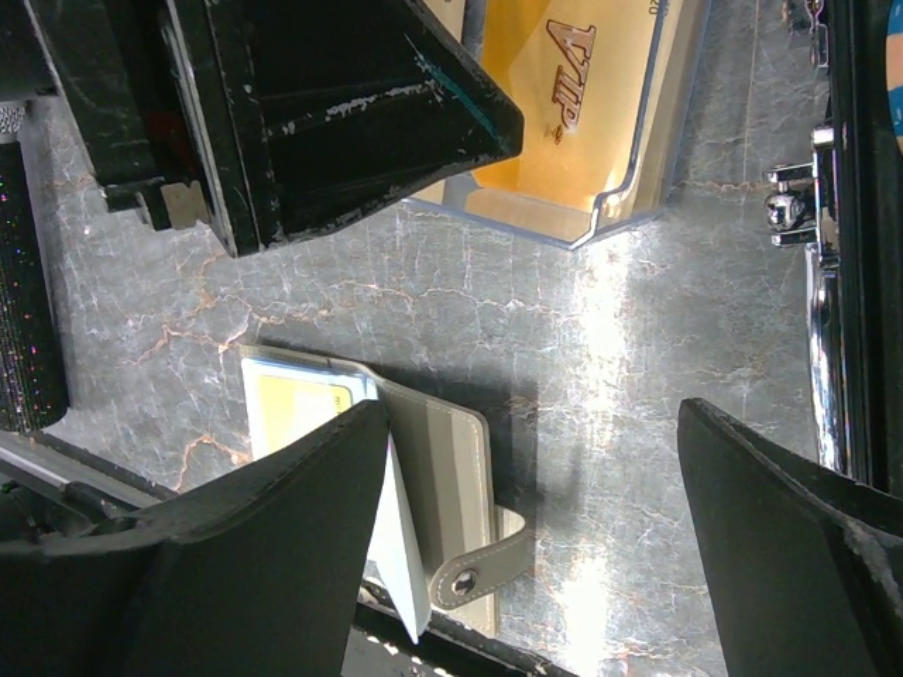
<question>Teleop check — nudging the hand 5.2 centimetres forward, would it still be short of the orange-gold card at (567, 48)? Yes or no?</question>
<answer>Yes.</answer>
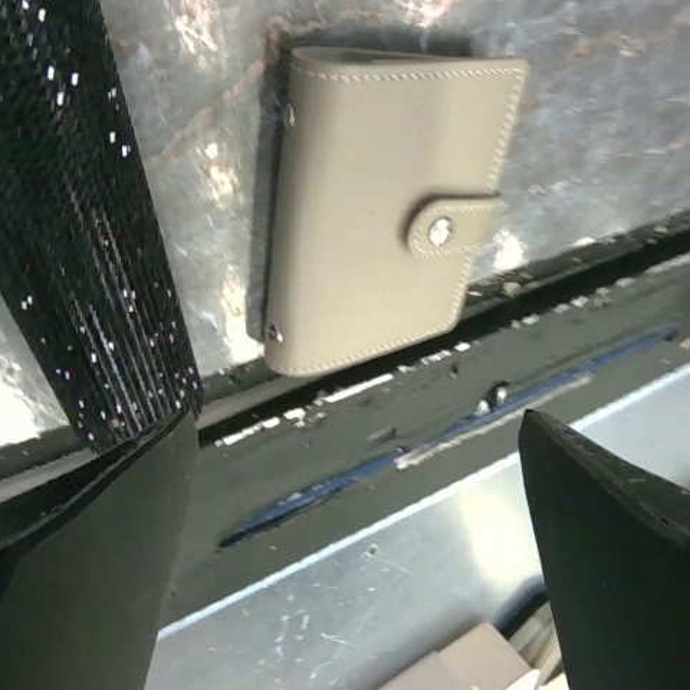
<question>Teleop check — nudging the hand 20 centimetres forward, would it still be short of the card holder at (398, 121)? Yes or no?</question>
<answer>No.</answer>
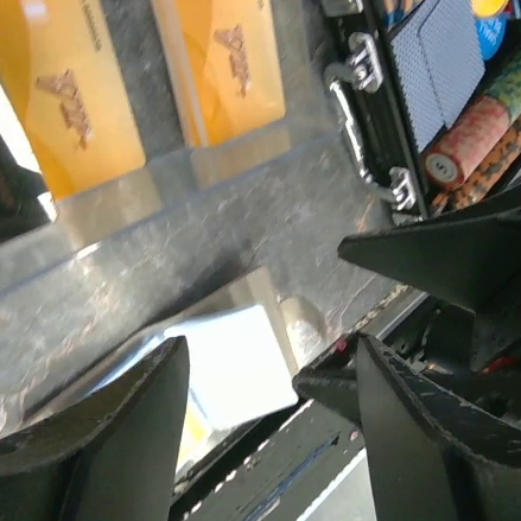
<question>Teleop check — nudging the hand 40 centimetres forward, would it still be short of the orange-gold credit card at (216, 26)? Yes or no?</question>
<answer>No.</answer>
